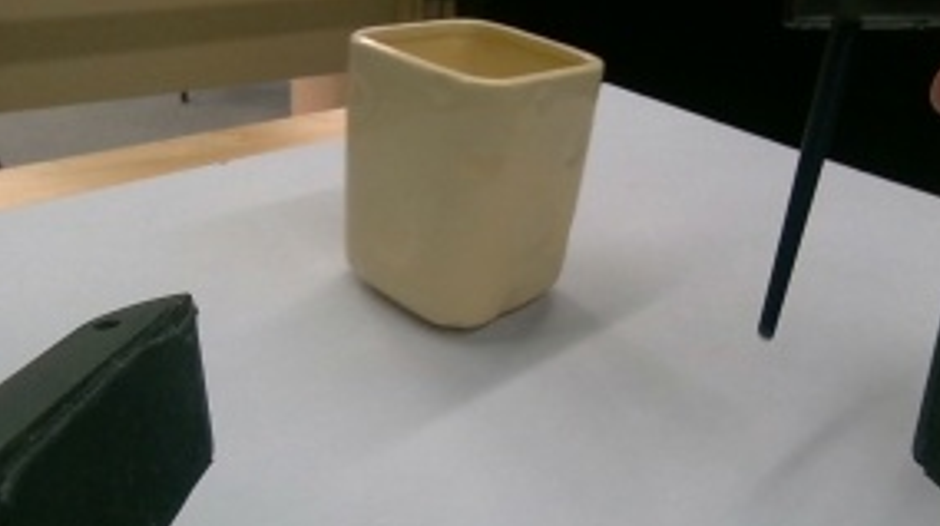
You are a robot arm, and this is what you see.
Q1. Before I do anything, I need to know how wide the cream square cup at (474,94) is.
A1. ~9.8 cm

